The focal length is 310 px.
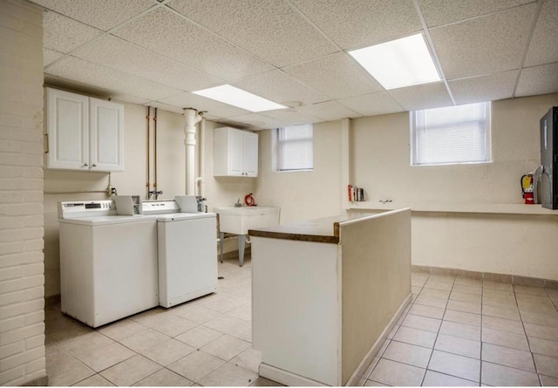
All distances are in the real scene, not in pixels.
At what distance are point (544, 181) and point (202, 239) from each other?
4.03 m

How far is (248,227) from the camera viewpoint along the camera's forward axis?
528 centimetres

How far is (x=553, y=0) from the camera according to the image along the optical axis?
201 cm

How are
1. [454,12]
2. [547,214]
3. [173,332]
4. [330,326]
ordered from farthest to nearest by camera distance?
[547,214], [173,332], [454,12], [330,326]

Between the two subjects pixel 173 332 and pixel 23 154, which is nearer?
pixel 23 154

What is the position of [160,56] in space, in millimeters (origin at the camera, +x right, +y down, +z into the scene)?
(-1080, -1259, 2822)

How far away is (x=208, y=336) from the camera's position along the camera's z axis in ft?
8.83

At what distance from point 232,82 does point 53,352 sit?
9.89 feet

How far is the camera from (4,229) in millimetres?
1912

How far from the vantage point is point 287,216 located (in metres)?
6.05

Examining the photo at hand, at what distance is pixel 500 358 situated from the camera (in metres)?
2.31

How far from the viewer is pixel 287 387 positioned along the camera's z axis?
1.95m

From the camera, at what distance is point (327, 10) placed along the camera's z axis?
213cm

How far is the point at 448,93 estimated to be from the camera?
12.7ft

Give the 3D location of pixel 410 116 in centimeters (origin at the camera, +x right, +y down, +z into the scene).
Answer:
(206, -122, 484)

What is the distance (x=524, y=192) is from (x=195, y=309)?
4.35 meters

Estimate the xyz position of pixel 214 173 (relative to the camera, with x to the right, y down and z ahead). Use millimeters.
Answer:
(-1150, -360, 5543)

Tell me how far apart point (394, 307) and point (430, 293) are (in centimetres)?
120

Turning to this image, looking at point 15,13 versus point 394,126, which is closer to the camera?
point 15,13

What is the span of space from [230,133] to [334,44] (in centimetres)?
314

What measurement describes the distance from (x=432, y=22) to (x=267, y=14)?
1.21 metres

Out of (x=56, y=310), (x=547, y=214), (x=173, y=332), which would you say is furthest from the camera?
(x=547, y=214)
